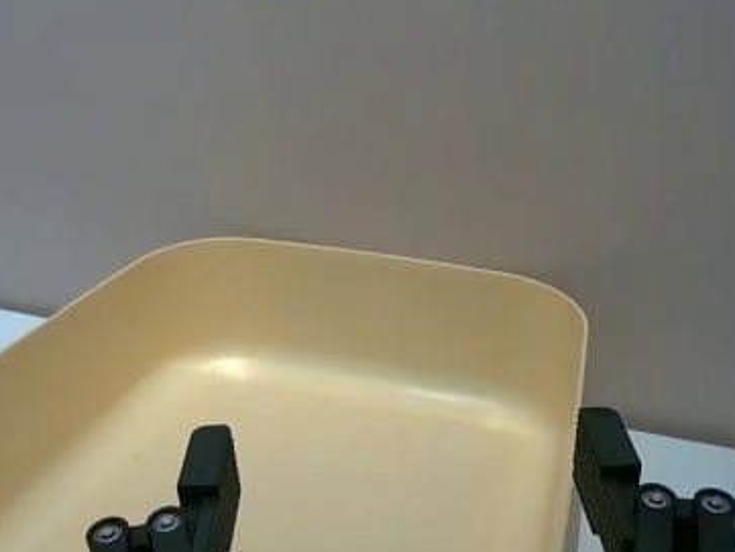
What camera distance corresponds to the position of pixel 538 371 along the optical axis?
418mm

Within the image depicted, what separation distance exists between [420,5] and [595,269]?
0.516ft

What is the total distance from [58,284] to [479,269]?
11.32 inches

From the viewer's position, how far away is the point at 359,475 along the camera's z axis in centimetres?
39.8

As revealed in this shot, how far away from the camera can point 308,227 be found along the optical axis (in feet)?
1.482

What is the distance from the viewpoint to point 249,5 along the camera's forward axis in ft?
1.311

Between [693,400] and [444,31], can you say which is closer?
[444,31]

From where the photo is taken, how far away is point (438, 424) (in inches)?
16.93

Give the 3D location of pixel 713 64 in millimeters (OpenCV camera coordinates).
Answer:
(150, -92, 341)

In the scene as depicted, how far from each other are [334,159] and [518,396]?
0.525ft

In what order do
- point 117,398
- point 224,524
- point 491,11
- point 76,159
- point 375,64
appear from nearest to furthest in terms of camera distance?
point 224,524 < point 491,11 < point 375,64 < point 117,398 < point 76,159

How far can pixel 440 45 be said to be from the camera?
1.240 ft

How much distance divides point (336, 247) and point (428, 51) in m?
0.124

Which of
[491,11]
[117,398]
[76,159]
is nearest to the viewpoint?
[491,11]

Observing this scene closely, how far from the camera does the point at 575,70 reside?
362 millimetres

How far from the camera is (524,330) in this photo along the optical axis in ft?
1.375

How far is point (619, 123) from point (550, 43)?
0.160 ft

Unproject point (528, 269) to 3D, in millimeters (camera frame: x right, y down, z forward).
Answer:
(84, -3, 419)

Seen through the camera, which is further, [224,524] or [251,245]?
[251,245]

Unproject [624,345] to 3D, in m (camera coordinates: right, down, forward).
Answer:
(0.136, 0.037, 0.422)

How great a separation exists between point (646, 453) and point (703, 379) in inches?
1.92

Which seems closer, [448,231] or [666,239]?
[666,239]

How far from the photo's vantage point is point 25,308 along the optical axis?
552 millimetres
